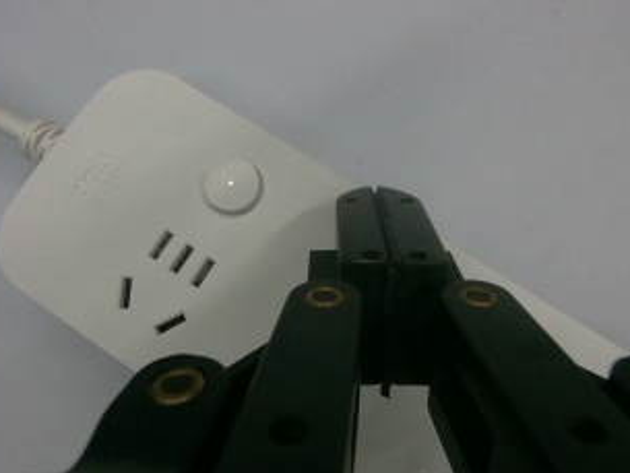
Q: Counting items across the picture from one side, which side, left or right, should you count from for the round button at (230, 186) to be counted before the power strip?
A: Right.
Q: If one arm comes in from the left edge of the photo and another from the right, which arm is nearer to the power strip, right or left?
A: Left.
